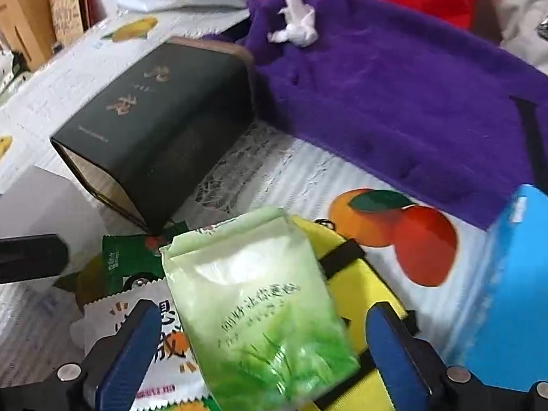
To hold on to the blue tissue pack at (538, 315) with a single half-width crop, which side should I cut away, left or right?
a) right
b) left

b)

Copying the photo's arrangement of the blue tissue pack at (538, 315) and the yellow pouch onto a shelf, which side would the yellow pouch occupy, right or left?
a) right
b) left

b)

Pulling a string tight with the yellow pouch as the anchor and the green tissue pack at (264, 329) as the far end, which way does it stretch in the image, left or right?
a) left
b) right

a)

